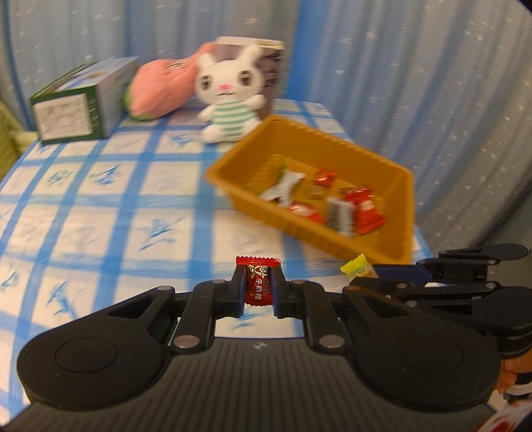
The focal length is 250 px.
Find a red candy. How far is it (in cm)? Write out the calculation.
Location: (259, 267)
Edges: (256, 305), (258, 257)
Size in pixels = √((258 − 256)² + (305 − 257)²) = 48 px
Real size ≈ 3.0 cm
Depth = focal length × real size / size in pixels = 250 × 3.0 / 48 = 15.6 cm
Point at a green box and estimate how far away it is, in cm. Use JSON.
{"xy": [80, 107], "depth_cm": 37.5}
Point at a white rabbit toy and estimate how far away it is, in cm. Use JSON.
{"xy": [229, 86], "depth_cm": 39.5}
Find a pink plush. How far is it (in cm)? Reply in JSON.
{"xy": [161, 86], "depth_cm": 44.4}
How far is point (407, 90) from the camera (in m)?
0.571
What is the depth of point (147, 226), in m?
0.314
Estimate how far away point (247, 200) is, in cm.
28.3
